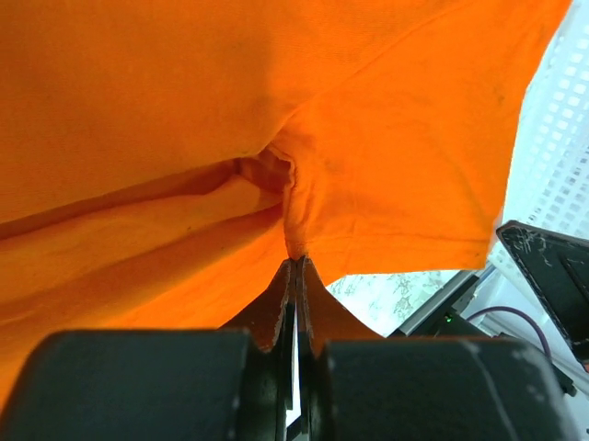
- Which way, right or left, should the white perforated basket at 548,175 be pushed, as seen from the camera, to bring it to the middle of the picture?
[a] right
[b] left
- b
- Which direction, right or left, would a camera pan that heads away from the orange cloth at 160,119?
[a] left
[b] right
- b
